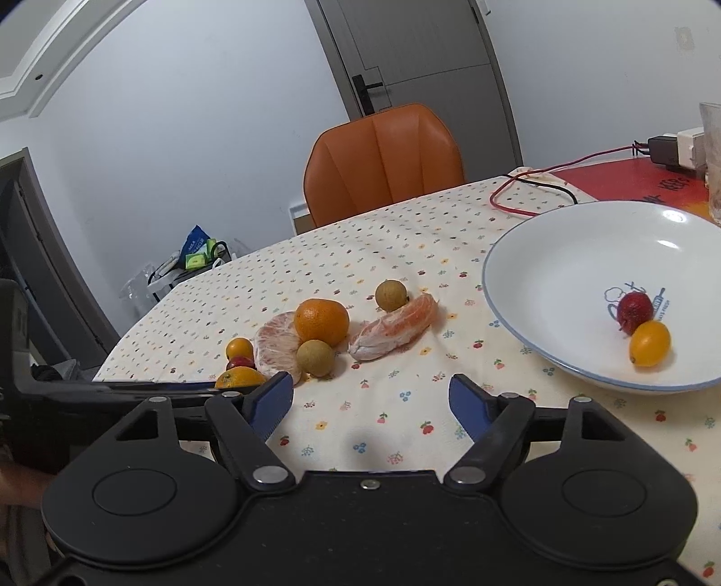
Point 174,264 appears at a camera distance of 192.4 cm.
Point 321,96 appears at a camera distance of 160.9 cm.
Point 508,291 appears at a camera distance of 20.3 cm.
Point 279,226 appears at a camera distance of 199.9 cm.
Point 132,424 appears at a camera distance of 6.6 cm.
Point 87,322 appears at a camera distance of 217.4 cm.
